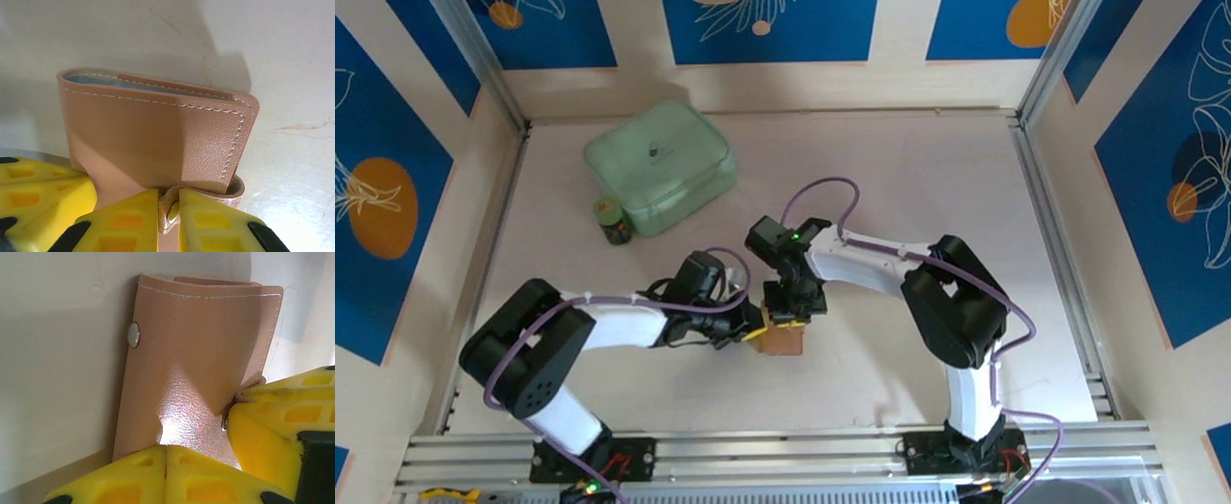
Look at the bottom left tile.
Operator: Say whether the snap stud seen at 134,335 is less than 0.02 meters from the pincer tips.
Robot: no
